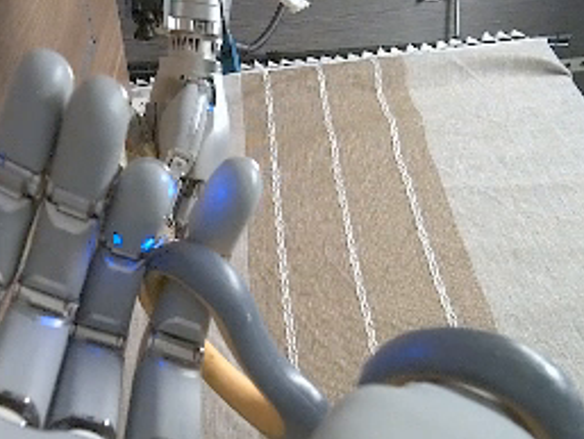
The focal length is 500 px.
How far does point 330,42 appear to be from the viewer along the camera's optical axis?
210.2 centimetres

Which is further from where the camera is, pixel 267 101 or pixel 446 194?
pixel 267 101

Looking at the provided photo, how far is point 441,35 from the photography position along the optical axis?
215.6 cm

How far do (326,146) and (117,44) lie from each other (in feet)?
1.466

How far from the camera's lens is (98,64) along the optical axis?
0.831 metres

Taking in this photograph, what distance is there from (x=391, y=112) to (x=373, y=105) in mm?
40

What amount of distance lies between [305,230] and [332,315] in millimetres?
183

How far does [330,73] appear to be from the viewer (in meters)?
1.241

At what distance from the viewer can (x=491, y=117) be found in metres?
1.119

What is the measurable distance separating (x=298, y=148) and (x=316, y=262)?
293 millimetres

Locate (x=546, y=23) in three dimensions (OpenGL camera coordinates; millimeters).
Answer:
(845, 605, -2209)

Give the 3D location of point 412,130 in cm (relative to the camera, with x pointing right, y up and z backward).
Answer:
(21.3, 14.6, -109.7)

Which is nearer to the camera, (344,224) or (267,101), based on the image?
(344,224)

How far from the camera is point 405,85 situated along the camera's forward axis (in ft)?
3.941

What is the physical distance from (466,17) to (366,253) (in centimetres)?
154.7

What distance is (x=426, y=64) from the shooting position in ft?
4.123

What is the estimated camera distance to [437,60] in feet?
4.165

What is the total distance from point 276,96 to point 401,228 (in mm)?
440

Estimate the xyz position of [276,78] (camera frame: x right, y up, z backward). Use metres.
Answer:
(-0.049, 0.287, -1.238)

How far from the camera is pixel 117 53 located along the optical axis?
991mm
